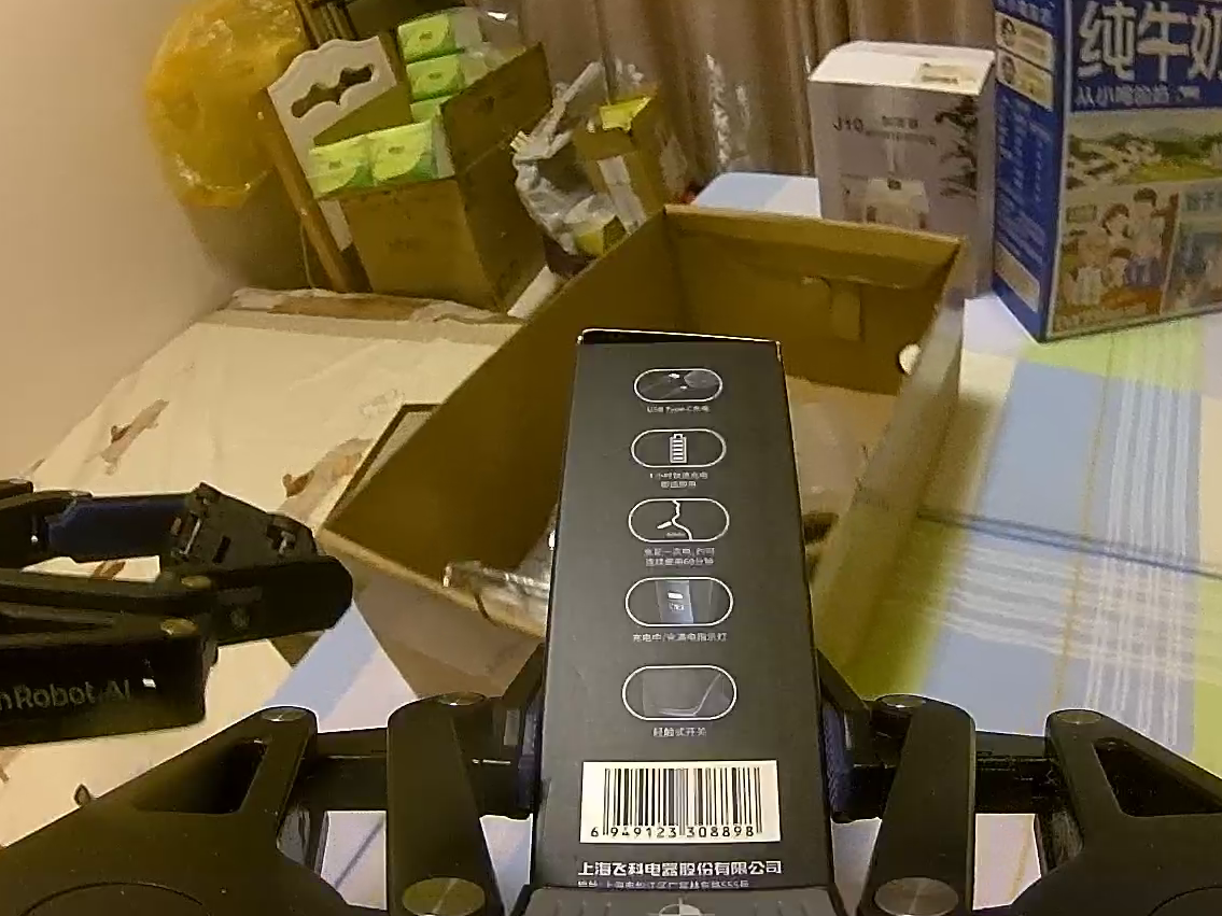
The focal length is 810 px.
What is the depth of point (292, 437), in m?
1.130
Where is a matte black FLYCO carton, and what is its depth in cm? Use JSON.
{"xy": [683, 771], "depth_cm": 9.8}
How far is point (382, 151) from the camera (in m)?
1.146
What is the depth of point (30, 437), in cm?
121.5
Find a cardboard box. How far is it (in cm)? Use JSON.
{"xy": [1138, 81], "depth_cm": 43.0}
